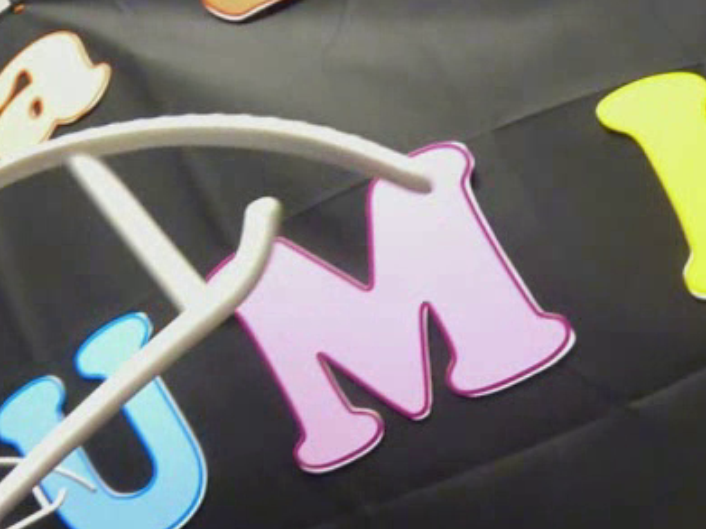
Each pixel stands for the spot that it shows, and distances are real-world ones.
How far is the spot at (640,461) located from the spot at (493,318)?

247 mm

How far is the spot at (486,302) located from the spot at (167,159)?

439 mm

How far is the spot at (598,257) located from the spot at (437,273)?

174 mm

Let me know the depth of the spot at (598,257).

579 mm

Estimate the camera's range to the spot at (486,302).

593 mm

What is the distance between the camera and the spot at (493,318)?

589 mm

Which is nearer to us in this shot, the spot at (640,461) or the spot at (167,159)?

the spot at (640,461)

